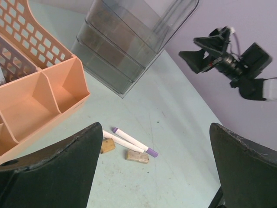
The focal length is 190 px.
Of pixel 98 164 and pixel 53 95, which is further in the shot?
pixel 98 164

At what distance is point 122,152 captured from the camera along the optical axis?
15.78 inches

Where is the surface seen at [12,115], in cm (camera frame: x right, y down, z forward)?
(-19.0, 1.8, 30.0)

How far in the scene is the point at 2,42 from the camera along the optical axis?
0.30m

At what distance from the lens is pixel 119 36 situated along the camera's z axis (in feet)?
1.34

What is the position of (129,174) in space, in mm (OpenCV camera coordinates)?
(-17, 142, 379)

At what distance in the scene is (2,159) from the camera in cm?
25.7

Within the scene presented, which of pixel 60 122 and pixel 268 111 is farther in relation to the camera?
pixel 268 111

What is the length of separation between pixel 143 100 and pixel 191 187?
266mm

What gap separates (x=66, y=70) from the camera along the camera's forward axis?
0.37 m

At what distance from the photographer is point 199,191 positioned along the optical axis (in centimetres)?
45.9

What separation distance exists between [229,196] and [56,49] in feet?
1.28

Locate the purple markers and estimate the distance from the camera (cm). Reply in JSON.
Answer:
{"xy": [133, 140], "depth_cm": 42.5}

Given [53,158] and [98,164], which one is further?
[98,164]

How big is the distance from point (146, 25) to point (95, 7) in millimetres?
111

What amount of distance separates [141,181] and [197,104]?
0.46 metres

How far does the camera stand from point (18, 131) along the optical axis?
0.29 meters

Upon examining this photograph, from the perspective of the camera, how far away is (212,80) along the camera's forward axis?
804 mm
